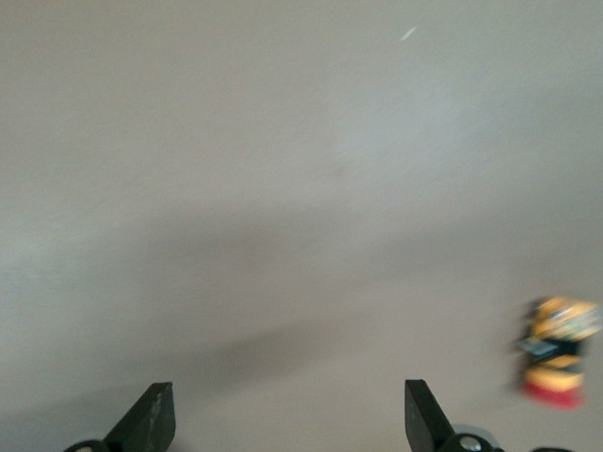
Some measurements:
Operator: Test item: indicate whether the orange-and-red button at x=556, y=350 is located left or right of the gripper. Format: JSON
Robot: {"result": "right"}
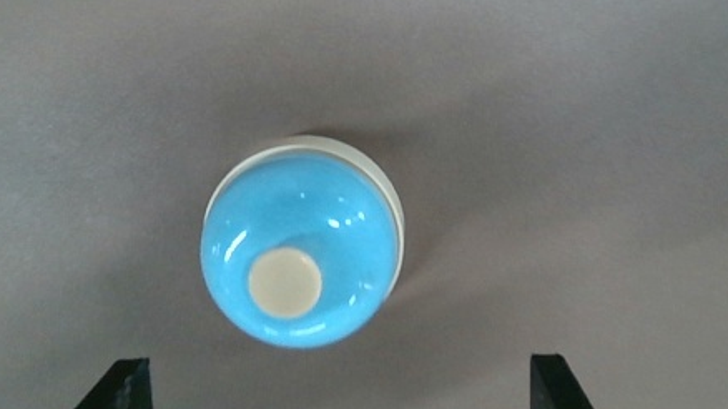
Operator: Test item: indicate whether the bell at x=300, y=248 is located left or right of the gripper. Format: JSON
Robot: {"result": "left"}
